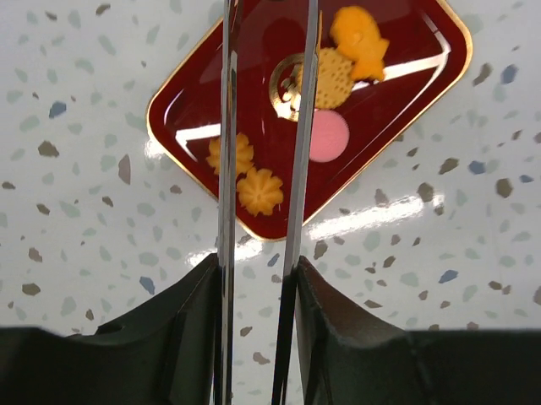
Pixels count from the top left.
Operator: Relative to the tray @ column 428, row 52, is the camera's pointing error a leftward one? Answer in JSON.
Robot: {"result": "yes"}
Operator: Suppose the image is mirrored so that its top and bottom trade places. Is the tray @ column 428, row 52 then on the right or left side? Answer in JSON.
Robot: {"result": "right"}
